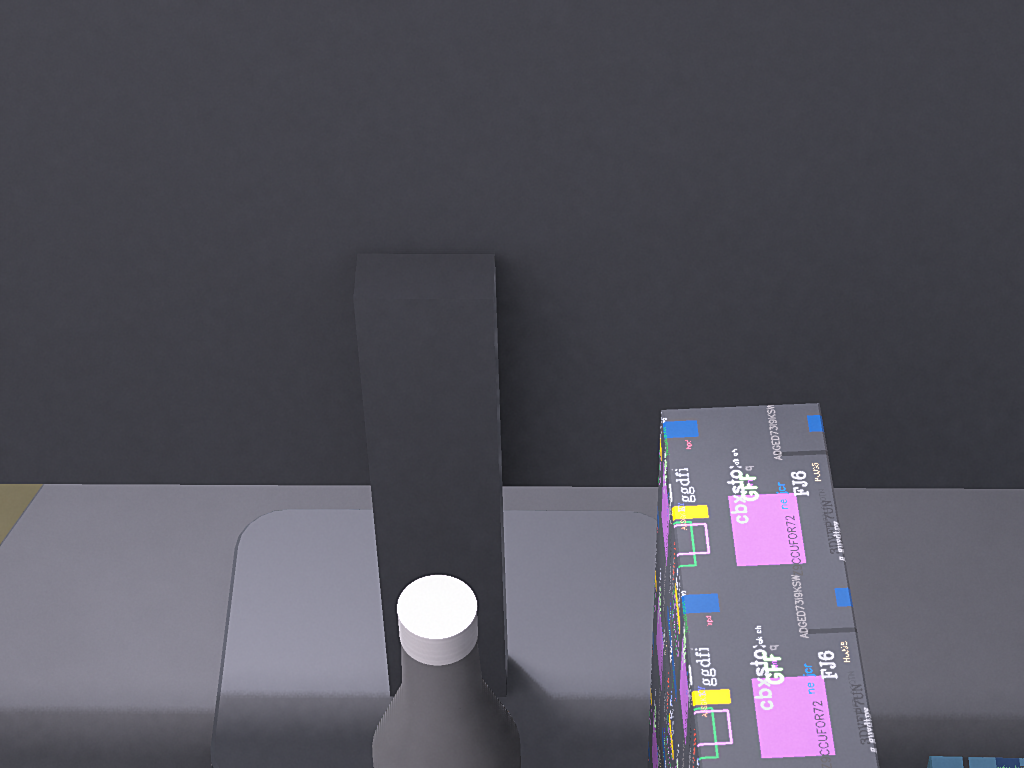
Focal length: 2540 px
camera-to-spot at <253, 593> distance: 124.0 cm.
the spot at <468, 518> distance from viewpoint: 109.8 cm.
camera depth of the spot at <903, 484>: 111.5 cm.
